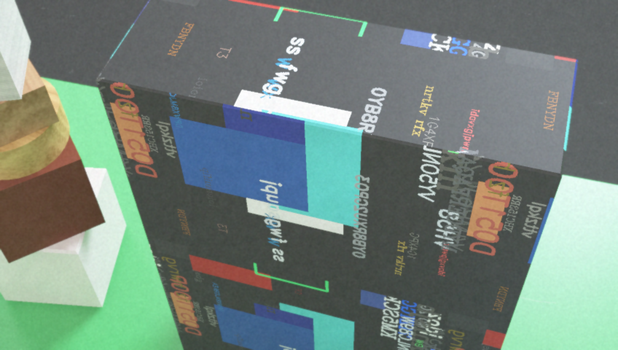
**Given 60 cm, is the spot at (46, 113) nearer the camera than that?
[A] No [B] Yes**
[B]

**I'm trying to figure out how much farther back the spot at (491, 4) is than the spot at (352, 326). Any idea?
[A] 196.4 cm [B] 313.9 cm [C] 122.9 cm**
[C]

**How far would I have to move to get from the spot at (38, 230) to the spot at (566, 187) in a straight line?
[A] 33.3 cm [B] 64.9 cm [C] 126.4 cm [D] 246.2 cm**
[A]

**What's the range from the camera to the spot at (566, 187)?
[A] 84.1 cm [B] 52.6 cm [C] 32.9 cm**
[B]

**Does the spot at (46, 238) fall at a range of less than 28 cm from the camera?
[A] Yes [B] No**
[B]

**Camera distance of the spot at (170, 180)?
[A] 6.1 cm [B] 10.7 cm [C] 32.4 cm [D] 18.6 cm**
[C]

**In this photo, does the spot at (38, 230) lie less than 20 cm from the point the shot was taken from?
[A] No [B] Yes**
[A]

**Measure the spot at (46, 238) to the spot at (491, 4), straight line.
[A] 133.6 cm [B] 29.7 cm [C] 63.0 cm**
[A]

